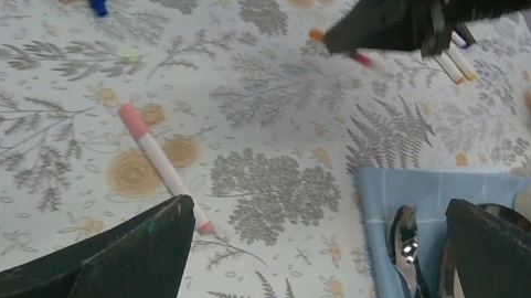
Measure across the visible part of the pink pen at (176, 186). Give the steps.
Physical size ~ 12.4 cm
Edges: (123, 105), (207, 233)
Apparent size = sqrt((207 - 123)**2 + (233 - 105)**2) = 153 px
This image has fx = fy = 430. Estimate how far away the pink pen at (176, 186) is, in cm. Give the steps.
Depth = focal length * physical size / apparent size = 430 * 12.4 / 153 = 34.8 cm
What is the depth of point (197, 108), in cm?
38.8
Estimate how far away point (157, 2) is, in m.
0.406
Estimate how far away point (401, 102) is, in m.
0.534
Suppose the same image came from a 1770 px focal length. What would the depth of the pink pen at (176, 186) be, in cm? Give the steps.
Depth = focal length * physical size / apparent size = 1770 * 12.4 / 153 = 143.5 cm
